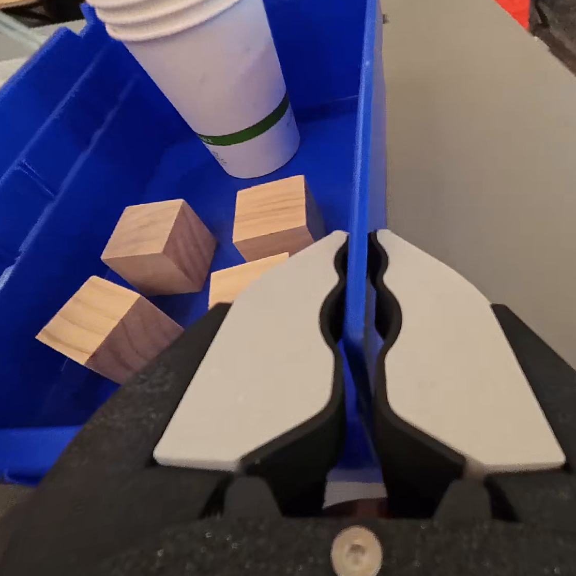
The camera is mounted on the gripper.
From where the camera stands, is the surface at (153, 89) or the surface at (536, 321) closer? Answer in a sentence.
The surface at (536, 321) is the nearer one.
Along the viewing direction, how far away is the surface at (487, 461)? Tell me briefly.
About 6.0 cm from the camera.
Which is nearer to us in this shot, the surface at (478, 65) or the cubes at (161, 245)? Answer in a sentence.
The cubes at (161, 245) are closest.
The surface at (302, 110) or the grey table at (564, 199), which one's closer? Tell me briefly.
The grey table at (564, 199), by the look of it.
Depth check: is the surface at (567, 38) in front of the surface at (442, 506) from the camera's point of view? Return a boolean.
False
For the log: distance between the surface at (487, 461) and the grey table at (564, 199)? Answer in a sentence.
I get 27.5 cm.
